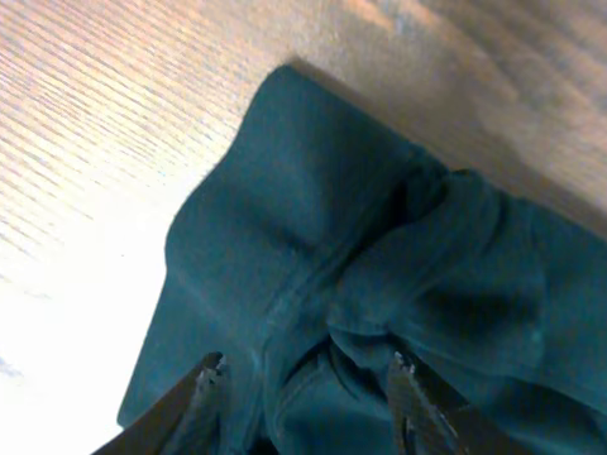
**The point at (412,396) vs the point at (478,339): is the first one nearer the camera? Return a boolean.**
True

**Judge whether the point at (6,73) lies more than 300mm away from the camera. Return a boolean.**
False

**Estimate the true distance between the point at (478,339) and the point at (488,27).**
Around 136mm.

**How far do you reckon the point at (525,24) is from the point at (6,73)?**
It's about 237mm.

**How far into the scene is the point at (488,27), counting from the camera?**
It's about 175mm away.

